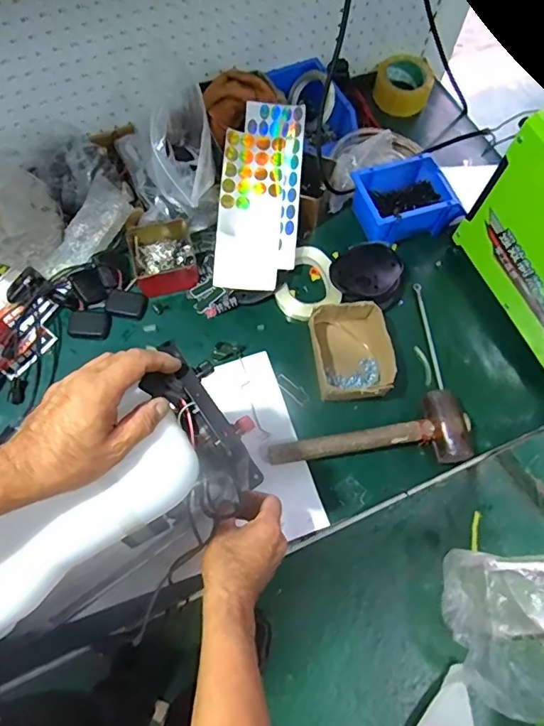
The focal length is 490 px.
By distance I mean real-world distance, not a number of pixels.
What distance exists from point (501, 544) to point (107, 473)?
4.265ft

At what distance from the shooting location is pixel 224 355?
744mm

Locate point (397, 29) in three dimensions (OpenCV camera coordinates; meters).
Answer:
(0.235, -0.626, 0.920)

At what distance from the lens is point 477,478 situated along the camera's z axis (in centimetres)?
141.2

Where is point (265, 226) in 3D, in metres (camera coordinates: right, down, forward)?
(-0.011, -0.221, 0.790)

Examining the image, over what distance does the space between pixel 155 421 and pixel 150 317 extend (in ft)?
1.221

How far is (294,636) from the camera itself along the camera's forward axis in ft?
4.138

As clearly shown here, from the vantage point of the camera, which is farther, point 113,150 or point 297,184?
point 113,150

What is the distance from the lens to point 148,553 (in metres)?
0.593

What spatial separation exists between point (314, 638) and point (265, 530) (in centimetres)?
92.0

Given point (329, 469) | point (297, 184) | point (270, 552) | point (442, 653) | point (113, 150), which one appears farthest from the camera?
point (442, 653)

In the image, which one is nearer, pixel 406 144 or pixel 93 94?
pixel 93 94

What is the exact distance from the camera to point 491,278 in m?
0.765

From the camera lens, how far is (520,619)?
1088mm

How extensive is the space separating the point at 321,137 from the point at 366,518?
0.960 meters

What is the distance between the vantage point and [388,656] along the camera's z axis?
1.245 meters

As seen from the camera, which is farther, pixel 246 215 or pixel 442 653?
pixel 442 653

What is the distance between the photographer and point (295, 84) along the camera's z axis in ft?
3.000

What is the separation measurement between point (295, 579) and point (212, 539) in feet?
2.901

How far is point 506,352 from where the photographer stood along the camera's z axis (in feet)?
2.582

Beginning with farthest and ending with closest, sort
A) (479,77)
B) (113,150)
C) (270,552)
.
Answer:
(479,77) > (113,150) > (270,552)

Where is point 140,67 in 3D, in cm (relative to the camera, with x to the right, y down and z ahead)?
(-21.2, -47.8, 79.4)

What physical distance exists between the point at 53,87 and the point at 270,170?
35.9cm
